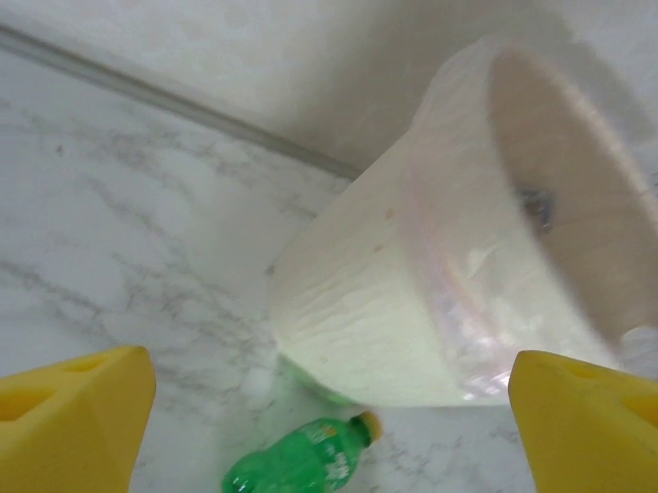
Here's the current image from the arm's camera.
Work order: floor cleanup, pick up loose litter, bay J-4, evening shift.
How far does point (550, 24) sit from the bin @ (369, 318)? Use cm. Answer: 35.9 cm.
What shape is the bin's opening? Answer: The bin's opening is round.
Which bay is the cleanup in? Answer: Bay J-4
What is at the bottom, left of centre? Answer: It is a green plastic bottle with a yellow cap.
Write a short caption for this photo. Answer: A gripper reaches toward a lined bin and a bottle on a marbled floor.
